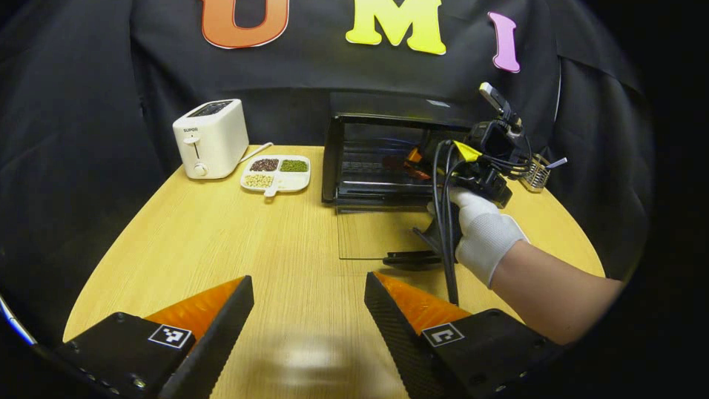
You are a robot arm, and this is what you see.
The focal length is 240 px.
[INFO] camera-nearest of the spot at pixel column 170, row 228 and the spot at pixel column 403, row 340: spot at pixel column 403, row 340
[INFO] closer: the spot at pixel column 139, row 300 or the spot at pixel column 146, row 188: spot at pixel column 139, row 300
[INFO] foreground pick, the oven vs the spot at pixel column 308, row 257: spot at pixel column 308, row 257
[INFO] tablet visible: no
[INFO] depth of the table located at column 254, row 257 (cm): 32.4
